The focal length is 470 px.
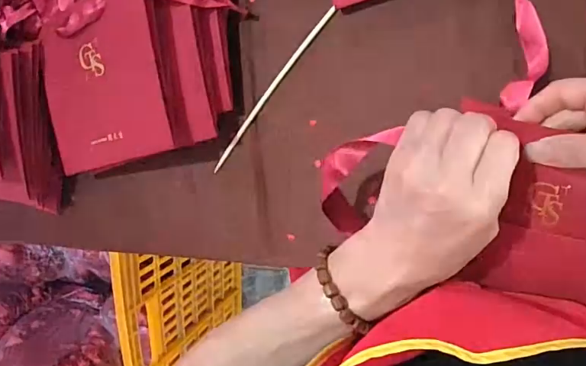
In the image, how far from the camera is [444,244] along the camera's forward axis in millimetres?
238

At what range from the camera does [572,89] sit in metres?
0.235

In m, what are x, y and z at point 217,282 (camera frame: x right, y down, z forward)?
(-0.156, 0.192, 0.932)

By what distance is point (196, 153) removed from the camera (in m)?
0.386

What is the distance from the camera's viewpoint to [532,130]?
26.2 cm

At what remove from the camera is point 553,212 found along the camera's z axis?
272 mm

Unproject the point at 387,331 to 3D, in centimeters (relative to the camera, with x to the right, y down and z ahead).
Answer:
(4.2, 6.7, 20.2)

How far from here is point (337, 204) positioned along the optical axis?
12.80 inches

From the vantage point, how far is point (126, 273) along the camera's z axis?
635 millimetres

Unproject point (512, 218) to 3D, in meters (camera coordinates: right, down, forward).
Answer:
(0.146, 0.021, 0.289)

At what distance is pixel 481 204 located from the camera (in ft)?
0.726

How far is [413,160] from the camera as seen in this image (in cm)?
24.1
